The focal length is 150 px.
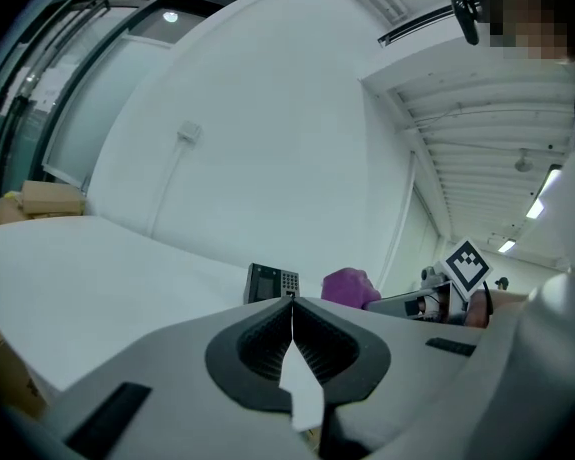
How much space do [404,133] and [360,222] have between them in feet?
4.152

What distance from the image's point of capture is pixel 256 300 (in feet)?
1.188

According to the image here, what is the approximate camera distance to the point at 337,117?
0.891 meters

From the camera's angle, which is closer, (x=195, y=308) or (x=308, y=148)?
(x=195, y=308)

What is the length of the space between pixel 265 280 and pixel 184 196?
1.748 ft

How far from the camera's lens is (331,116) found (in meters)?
0.868

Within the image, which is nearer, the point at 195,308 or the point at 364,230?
the point at 195,308

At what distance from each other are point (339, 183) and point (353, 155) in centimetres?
27.6

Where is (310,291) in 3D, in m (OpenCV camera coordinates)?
(0.106, 0.287, 0.670)

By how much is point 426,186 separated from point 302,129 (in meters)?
2.462

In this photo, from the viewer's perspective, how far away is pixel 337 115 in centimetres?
88.7

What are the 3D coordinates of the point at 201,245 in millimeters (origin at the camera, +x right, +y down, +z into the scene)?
(-409, 74, 664)

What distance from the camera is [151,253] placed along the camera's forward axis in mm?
413

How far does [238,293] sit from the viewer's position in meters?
0.432

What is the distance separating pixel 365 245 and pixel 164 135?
1.558m

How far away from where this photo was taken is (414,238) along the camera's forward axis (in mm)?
2222

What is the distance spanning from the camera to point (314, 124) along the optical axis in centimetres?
82.2

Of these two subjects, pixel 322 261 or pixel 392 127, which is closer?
pixel 322 261

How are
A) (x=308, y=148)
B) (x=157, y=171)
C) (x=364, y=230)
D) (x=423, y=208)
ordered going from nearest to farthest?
(x=157, y=171) < (x=308, y=148) < (x=364, y=230) < (x=423, y=208)

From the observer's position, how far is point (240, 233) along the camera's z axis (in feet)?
2.426

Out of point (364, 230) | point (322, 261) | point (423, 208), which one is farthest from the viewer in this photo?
point (423, 208)

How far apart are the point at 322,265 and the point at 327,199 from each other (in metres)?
0.457

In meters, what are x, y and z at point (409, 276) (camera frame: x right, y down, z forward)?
(2.408, 0.929, 2.437)
